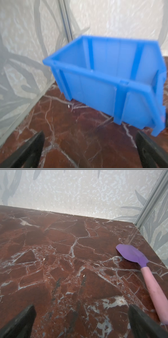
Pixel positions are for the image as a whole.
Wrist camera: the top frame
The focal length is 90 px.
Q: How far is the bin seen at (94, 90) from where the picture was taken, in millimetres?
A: 183 mm
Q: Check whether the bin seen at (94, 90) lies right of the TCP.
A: Yes
